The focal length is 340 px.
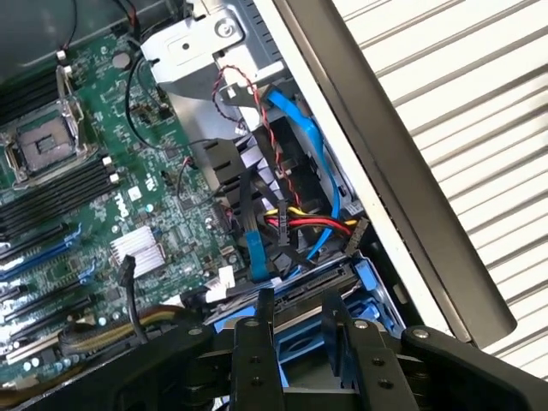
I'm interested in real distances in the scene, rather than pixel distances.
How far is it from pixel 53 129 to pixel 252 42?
0.250 m

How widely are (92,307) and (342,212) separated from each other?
280mm

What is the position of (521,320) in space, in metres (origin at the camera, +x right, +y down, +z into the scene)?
(0.258, 0.116, 0.348)

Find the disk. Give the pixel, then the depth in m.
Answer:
(300, 285), 0.213 m

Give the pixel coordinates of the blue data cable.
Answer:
[314,134]

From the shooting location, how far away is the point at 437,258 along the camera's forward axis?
188 millimetres

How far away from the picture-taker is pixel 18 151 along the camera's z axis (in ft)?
1.224

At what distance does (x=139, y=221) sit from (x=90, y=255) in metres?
0.063

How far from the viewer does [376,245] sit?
0.673ft

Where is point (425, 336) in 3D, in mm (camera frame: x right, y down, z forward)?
(46, 39, 102)

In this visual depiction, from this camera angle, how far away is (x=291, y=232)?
171 millimetres

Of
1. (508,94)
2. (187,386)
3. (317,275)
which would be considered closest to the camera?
(187,386)

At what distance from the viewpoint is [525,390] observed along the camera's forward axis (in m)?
0.074

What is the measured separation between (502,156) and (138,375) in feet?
1.362

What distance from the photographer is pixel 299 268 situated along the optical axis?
23.9 cm

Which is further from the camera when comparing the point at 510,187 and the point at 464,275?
the point at 510,187

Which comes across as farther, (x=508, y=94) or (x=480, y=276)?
(x=508, y=94)

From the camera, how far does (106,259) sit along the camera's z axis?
0.355 meters

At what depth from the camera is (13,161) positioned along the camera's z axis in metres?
0.372
